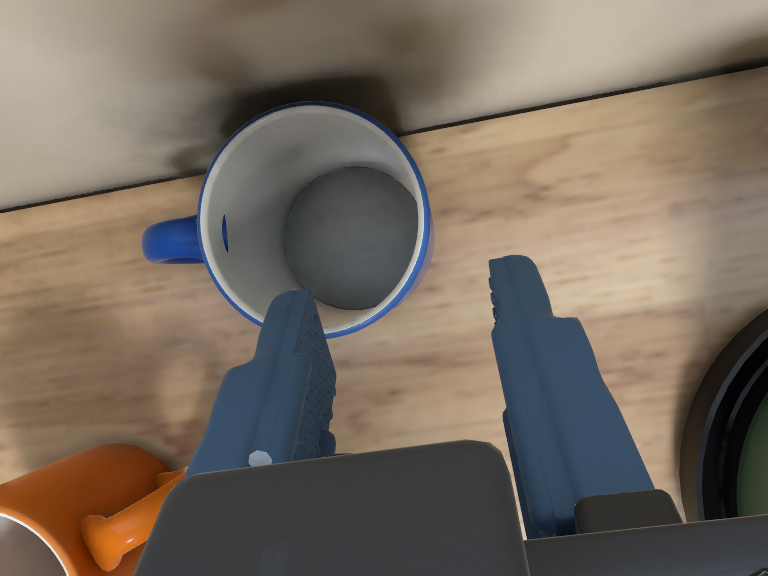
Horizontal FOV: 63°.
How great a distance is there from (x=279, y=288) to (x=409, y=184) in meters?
0.070

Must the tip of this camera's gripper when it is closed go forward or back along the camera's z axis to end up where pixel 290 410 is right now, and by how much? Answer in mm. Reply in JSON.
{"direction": "back", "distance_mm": 43}

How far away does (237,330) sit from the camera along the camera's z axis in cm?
31.1

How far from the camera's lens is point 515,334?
0.395 ft

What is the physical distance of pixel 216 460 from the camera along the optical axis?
10.5cm

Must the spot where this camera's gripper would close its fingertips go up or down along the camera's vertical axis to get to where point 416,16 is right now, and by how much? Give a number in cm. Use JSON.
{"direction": "up", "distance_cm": 8.5}

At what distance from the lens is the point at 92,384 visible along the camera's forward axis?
32.0cm

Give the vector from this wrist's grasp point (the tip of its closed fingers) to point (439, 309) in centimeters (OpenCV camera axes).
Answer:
(2.0, 0.2, 14.1)

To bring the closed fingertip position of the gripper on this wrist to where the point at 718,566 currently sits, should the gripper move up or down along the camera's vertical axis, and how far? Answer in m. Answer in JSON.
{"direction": "down", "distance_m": 0.020}

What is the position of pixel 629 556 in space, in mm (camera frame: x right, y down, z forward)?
(26, 28, 66)

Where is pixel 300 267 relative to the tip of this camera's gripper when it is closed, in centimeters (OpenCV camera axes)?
(-4.6, -1.8, 14.2)

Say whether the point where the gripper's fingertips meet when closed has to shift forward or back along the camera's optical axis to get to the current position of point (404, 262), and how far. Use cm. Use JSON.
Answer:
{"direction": "forward", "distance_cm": 13.6}

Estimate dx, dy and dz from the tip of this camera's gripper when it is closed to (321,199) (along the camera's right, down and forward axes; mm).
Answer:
(-36, -50, 140)

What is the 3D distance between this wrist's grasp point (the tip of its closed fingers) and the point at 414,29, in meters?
0.090

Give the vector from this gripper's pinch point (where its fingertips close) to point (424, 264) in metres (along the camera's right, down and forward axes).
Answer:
(0.008, -0.017, 0.067)

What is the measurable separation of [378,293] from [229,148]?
109 millimetres

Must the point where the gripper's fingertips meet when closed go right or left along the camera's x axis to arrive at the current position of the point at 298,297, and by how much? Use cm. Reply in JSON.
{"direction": "left", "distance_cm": 2.7}

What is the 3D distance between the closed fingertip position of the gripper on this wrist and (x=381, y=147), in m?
0.091

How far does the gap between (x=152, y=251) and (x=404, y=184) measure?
11.4cm

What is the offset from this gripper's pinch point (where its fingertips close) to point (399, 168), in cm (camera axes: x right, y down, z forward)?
(0.0, -5.4, 8.1)
